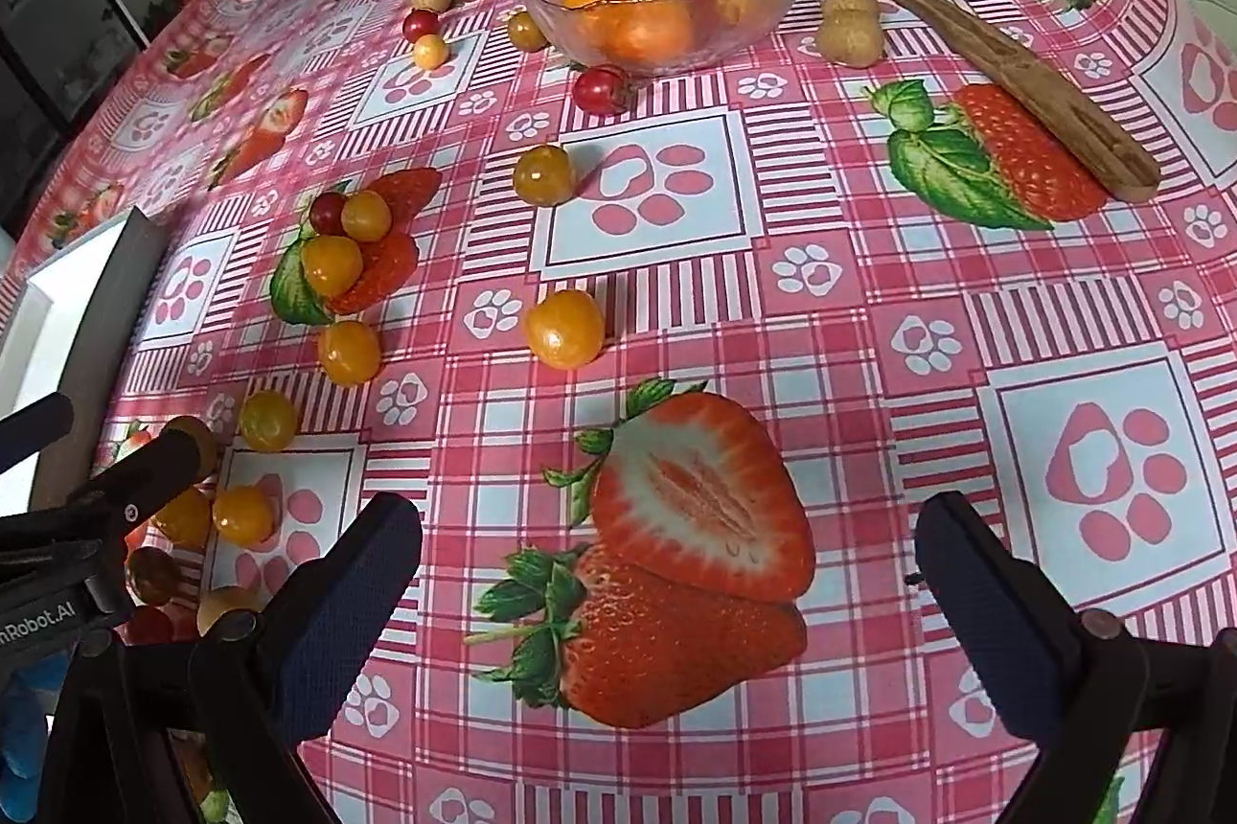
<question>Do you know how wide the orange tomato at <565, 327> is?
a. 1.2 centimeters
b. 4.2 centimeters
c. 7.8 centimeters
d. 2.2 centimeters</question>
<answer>d</answer>
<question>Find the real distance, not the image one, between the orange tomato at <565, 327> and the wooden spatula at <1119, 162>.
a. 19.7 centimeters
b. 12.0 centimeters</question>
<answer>a</answer>
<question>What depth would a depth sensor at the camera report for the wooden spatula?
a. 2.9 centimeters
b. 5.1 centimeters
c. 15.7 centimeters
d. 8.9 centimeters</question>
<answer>c</answer>
